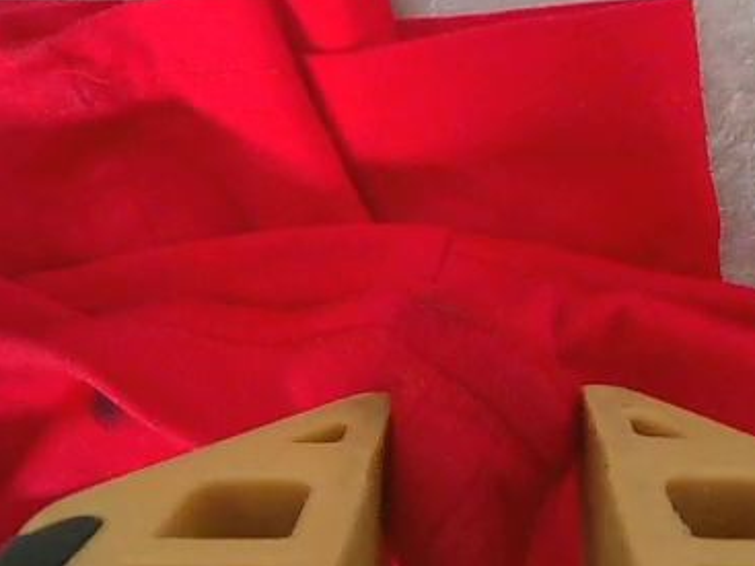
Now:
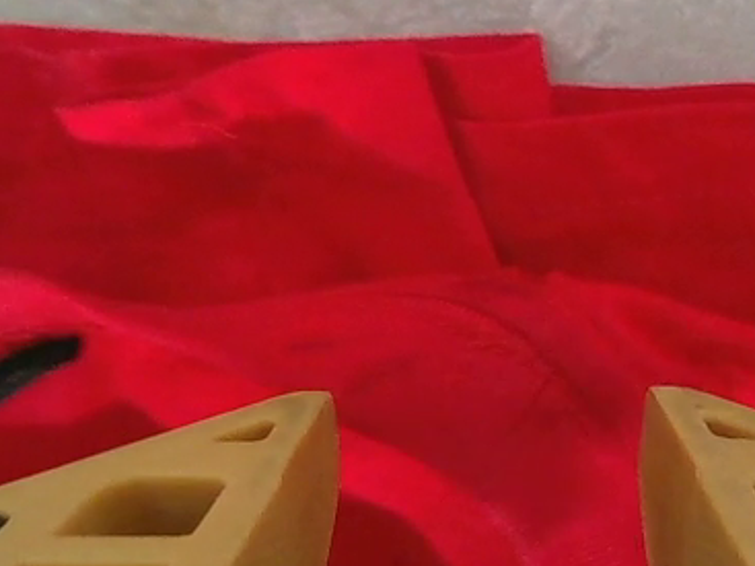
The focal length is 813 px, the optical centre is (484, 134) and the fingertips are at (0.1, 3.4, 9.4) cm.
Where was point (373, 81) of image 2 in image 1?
[225, 22]
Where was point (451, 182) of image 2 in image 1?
[306, 115]
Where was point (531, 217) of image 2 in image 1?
[377, 143]
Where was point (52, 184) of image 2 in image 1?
out of view
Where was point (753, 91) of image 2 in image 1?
[581, 10]
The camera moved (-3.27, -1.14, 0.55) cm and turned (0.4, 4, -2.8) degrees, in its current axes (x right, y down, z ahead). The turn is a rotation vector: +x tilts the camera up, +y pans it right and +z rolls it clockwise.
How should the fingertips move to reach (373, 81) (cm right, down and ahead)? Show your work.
Same point in image 1: (225, 22)
Lens distortion: small
Corrected for the turn = (225, 22) rotated by (-0.4, -4, 2.8) degrees = (167, 11)
Disparity in x = 167 - 373 = -206 px
Pixels from centre = 167 - 484 = -317 px
Depth = (focal length * move right - pixels from centre * move ahead) / disparity = (813 * (-3.27) - (-317) * 0.55) / (-206) = (-2658.51 - (-174.35)) / (-206) = -2484.16 / (-206) = 12.1 cm
Right of the camera = (x - centre x) * depth / focal length = (373 - 484) * 12.1 / 813 = -1.7 cm
Down from the camera = (y - centre y) * depth / focal length = (81 - 134) * 12.1 / 813 = -0.8 cm
Offset = (right, down, depth) - fingertips = (-1.7, -0.8, 12.1) - (0.1, 3.4, 9.4) = (-1.8, -4.2, 2.7) cm
Between the fingers? no
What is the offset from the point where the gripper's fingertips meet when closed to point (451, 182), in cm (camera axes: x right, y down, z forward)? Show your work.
Same point in image 1: (306, 115)
Lens distortion: small
Corrected for the turn = (306, 115) rotated by (-0.4, -4, 2.8) degrees = (247, 110)
Disparity in x = 247 - 451 = -204 px
Pixels from centre = 247 - 484 = -237 px
Depth = (focal length * move right - pixels from centre * move ahead) / disparity = (813 * (-3.27) - (-237) * 0.55) / (-204) = (-2658.51 - (-130.35)) / (-204) = -2528.16 / (-204) = 12.4 cm
Right of the camera = (x - centre x) * depth / focal length = (451 - 484) * 12.4 / 813 = -0.5 cm
Down from the camera = (y - centre y) * depth / focal length = (182 - 134) * 12.4 / 813 = 0.7 cm
Offset = (right, down, depth) - fingertips = (-0.5, 0.7, 12.4) - (0.1, 3.4, 9.4) = (-0.6, -2.7, 3.0) cm
Between the fingers? no
